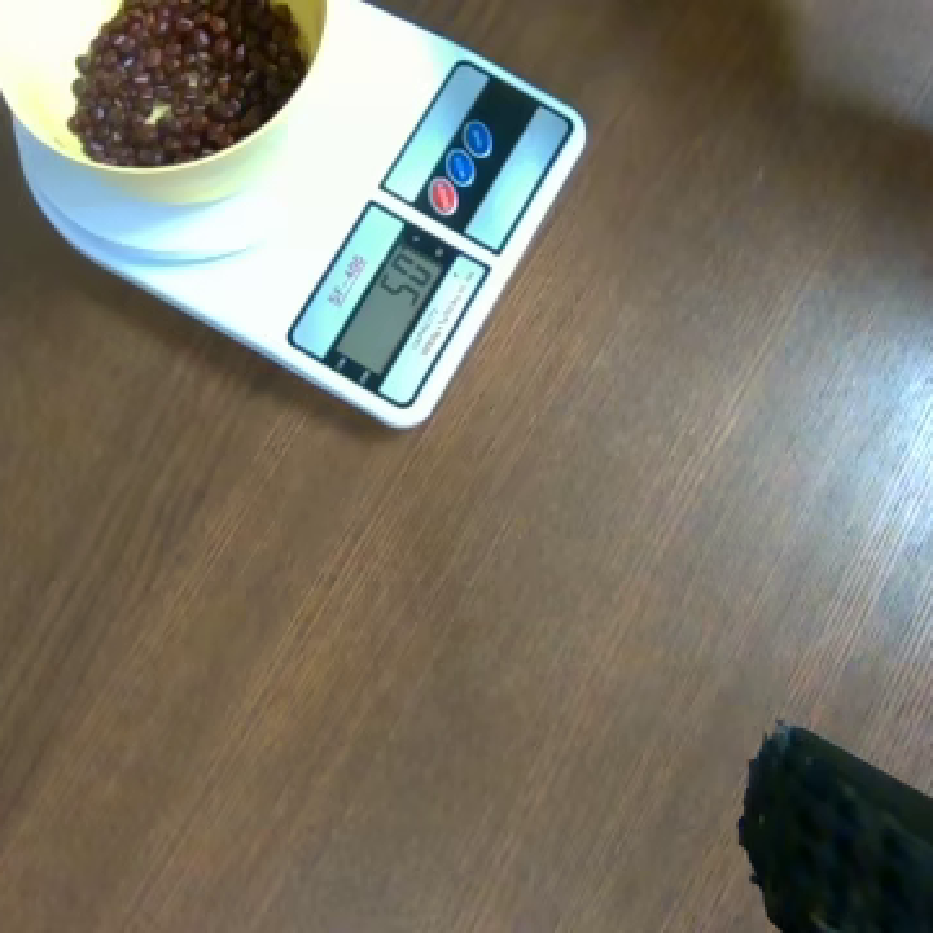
To be in line with the pale-yellow bowl at (40, 55), the fingertips should slide 12.2 centimeters left.
In the gripper's forward direction, the gap from the tips to the white scale at (345, 268) measures 26.1 centimeters.
Taken left-right from the claw, the white scale at (345, 268) is located 1.0 centimeters left.
Seen from the wrist camera, the pale-yellow bowl at (40, 55) sits off the gripper axis vertically, at 7.3 centimeters up.
The axial distance from the jaws to the pale-yellow bowl at (40, 55) is 27.2 centimeters.
